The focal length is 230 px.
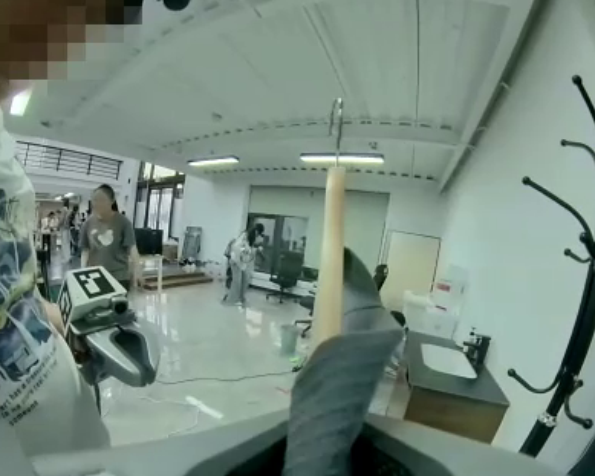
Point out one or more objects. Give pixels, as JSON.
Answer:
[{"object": "black coat rack", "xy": [594, 259]}]

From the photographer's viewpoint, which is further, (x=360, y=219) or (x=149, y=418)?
(x=360, y=219)

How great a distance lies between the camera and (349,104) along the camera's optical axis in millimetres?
2550

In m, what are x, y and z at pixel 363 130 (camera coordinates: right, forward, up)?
(0.813, 2.897, 1.416)

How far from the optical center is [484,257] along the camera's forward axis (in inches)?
58.82

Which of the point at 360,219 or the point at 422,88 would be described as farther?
the point at 360,219

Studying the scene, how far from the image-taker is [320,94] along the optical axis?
2.452 metres

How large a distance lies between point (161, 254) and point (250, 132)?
9.077 feet

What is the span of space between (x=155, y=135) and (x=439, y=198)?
5303 mm

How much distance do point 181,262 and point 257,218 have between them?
237.9cm

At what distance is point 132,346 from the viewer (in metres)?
0.269

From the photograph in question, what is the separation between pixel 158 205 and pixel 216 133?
3.278 metres

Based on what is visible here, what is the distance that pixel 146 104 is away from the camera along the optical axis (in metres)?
2.806

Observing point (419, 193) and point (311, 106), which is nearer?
point (311, 106)

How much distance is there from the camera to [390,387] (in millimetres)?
1793

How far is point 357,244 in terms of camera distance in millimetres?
4540

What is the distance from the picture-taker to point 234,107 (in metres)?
2.957

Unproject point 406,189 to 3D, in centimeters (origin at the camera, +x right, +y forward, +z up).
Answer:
(205.3, 421.2, 100.9)
